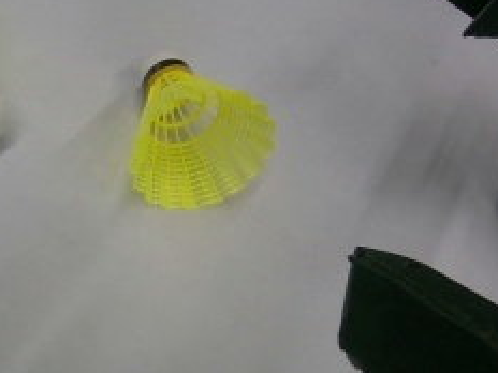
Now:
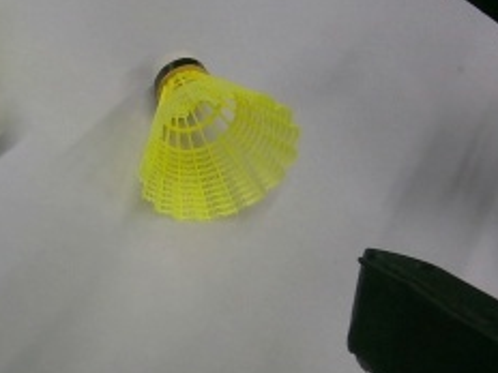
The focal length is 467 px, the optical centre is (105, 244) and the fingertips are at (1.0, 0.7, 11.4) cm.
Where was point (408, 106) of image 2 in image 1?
[385, 98]
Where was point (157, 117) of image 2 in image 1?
[146, 114]
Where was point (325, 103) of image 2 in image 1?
[304, 98]
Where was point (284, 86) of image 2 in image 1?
[265, 83]
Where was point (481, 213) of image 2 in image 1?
[453, 199]
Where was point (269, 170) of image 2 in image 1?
[250, 161]
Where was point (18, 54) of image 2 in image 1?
[16, 58]
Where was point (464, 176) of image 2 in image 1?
[438, 164]
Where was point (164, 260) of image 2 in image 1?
[155, 247]
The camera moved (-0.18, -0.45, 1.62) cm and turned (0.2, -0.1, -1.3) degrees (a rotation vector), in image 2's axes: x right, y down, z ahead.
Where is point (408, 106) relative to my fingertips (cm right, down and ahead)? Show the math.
Match in image 1: (385, 98)
Lens distortion: small
Without the rotation = (385, 98) rotated by (-0.2, 0.1, 1.3) degrees = (389, 106)
Disparity in x = 389 − 408 = -19 px
Pixels from centre = 389 − 105 = 284 px
Depth = (focal length × move right − pixels from centre × move ahead) / disparity = (467 × (-0.18) − 284 × 1.62) / (-19) = (-84.06 − 460.08) / (-19) = -544.14 / (-19) = 28.6 cm
Right of the camera ≈ 18.8 cm
Down from the camera ≈ -8.6 cm
Offset = (right, down, depth) − fingertips = (18.8, -8.6, 28.6) − (1.0, 0.7, 11.4) = (17.8, -9.3, 17.2) cm
If I closed now, would that point be between the fingertips? no
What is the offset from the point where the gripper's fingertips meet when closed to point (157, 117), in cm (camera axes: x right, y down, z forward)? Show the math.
Match in image 1: (146, 114)
Lens distortion: small
Without the rotation = (146, 114) rotated by (-0.2, 0.1, 1.3) degrees = (150, 117)
Disparity in x = 150 − 157 = -7 px, too small to triangulate
Depth by eye ≈ 19.7 cm
Right of the camera = (x − centre x) × depth / focal length = (157 − 105) × 19.7 / 467 = 2.2 cm
Down from the camera = (y − centre y) × depth / focal length = (117 − 244) × 19.7 / 467 = -5.4 cm
Offset = (right, down, depth) − fingertips = (2.2, -5.4, 19.7) − (1.0, 0.7, 11.4) = (1.2, -6.1, 8.3) cm
If I closed now, would that point be between the fingertips? no
